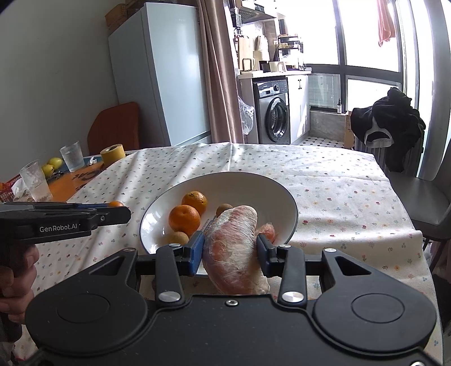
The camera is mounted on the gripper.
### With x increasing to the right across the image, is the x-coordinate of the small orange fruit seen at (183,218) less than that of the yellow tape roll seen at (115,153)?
no

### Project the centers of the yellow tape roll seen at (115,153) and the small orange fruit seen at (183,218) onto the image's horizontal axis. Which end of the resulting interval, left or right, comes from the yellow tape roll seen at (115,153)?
left

